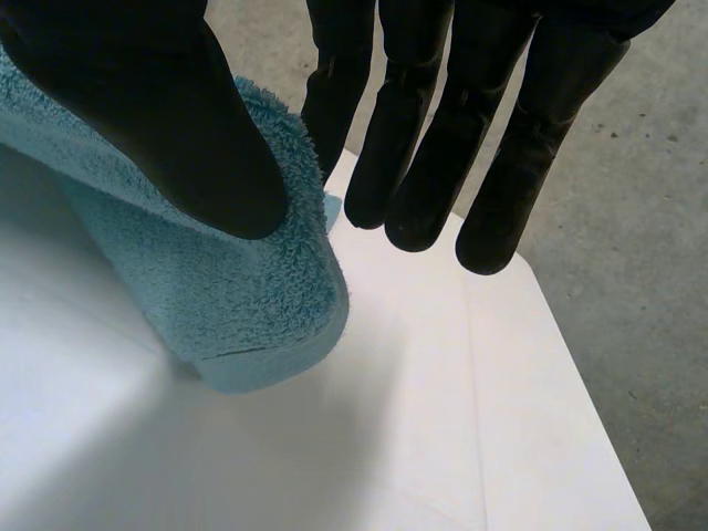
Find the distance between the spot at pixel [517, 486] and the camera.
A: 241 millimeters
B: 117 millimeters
A
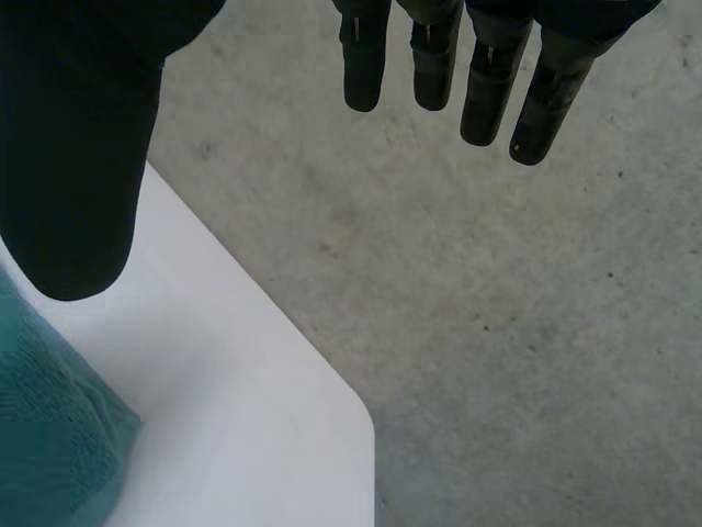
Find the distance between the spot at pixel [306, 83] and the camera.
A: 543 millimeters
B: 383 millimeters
A
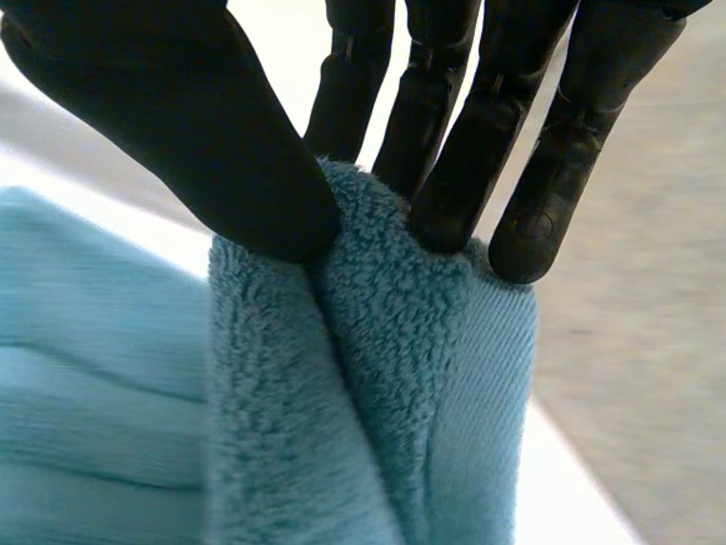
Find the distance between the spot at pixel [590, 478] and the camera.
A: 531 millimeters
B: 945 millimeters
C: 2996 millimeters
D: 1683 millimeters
A
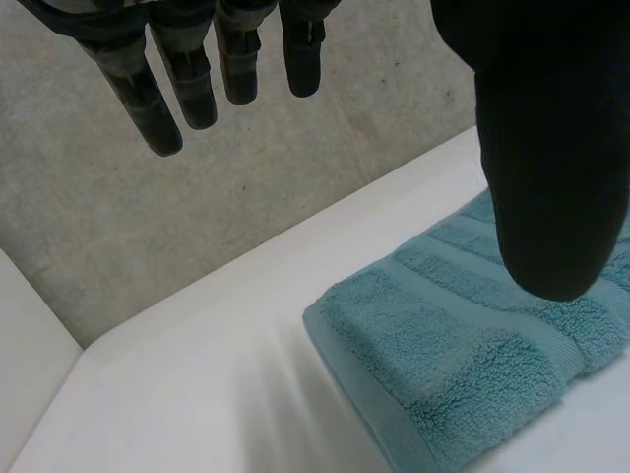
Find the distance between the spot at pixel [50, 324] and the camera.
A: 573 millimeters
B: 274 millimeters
A
